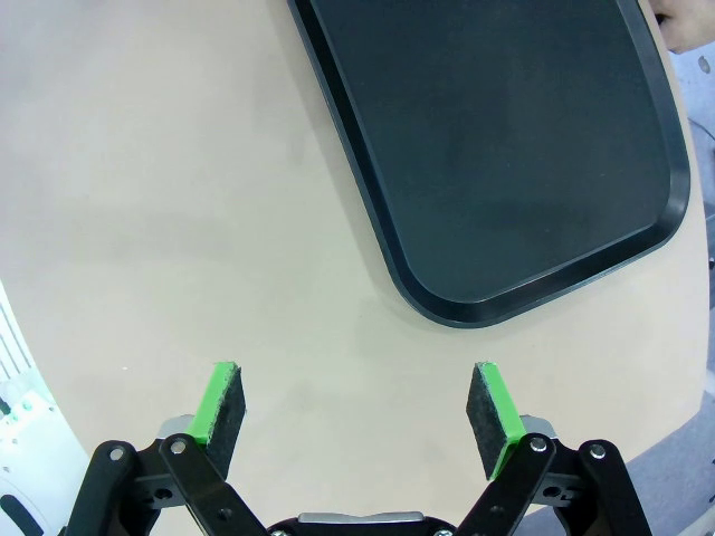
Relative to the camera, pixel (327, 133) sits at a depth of 0.24 metres.
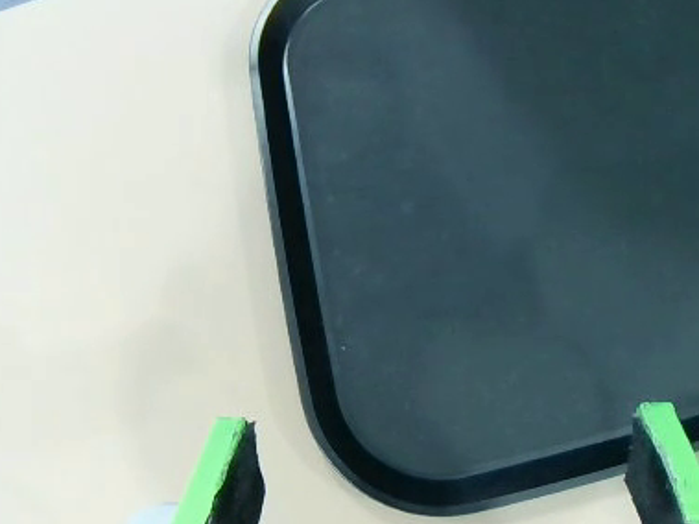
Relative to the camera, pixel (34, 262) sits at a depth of 0.30 metres.
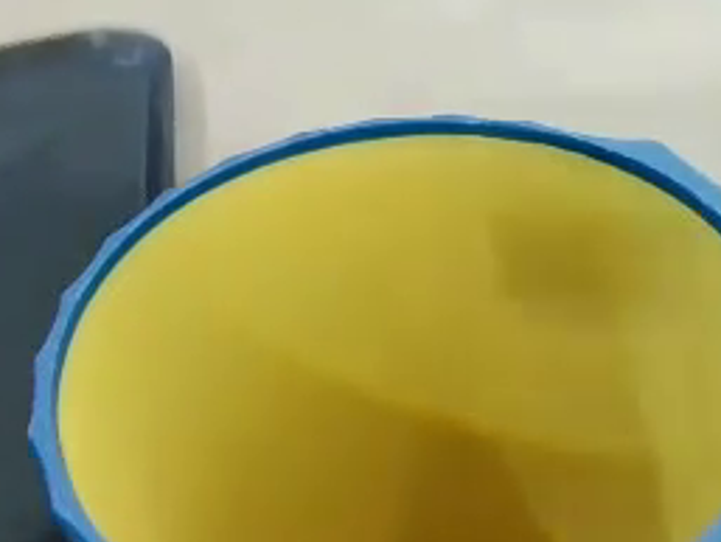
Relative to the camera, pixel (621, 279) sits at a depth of 0.12 metres.
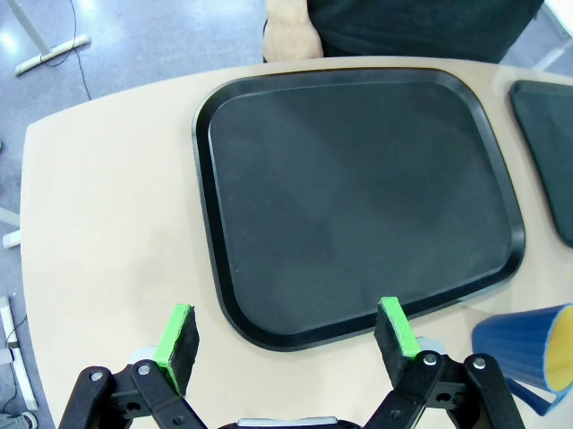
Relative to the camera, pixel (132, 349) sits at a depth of 0.26 metres.
